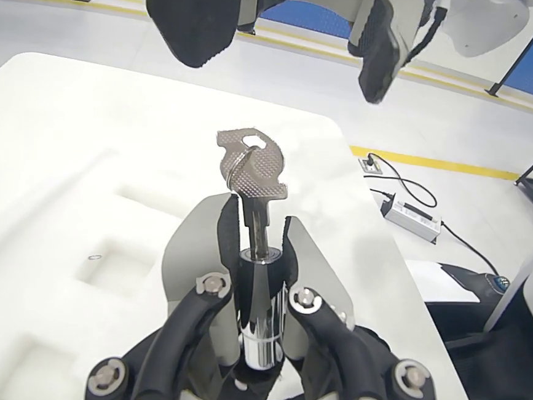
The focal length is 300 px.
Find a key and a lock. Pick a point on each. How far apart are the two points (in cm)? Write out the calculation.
Key: at (252, 164), depth: about 11.2 cm
Lock: at (257, 319), depth: about 11.2 cm
Offset in the image plane: about 5.9 cm
Depth offset = 11.2 - 11.2 = 0.0 cm
Total distance = sqrt(offset in the image plane^2 + depth offset^2) = sqrt(5.9^2 + 0.0^2) = 5.9 cm
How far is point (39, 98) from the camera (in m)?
0.403
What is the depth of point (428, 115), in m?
2.478
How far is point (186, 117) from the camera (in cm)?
47.1
